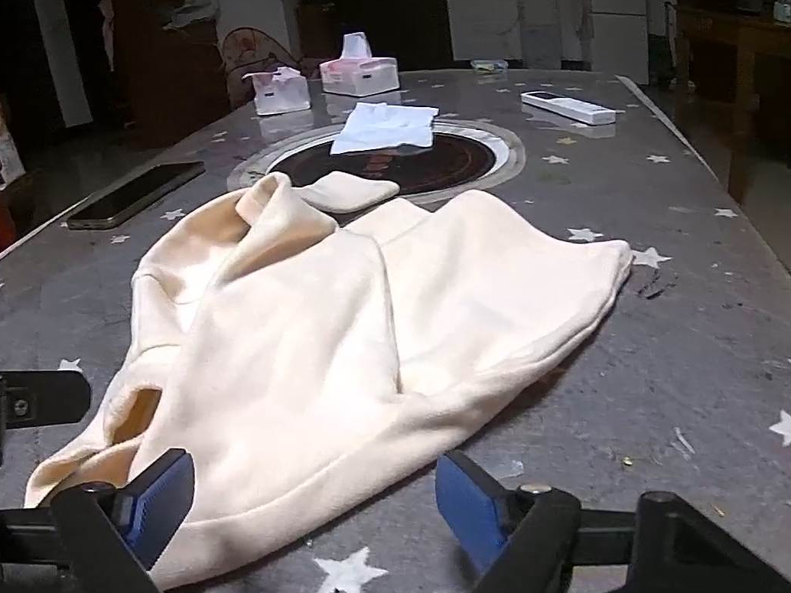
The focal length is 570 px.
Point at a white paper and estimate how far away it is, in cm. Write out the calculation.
Position in the image: (375, 125)
Endpoints: (342, 128), (432, 122)
Apparent span = sqrt((432 - 342)^2 + (128 - 122)^2) = 90 px
Actual span: about 11.0 cm
Depth = focal length * actual span / apparent span = 570 * 11.0 / 90 = 69.7 cm
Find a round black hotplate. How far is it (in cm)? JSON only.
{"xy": [457, 160], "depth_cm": 54.0}
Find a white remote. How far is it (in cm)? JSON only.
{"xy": [571, 109], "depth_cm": 61.4}
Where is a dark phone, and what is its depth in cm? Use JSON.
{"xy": [129, 198], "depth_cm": 56.3}
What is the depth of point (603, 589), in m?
0.153
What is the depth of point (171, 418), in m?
0.198
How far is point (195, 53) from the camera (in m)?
3.757
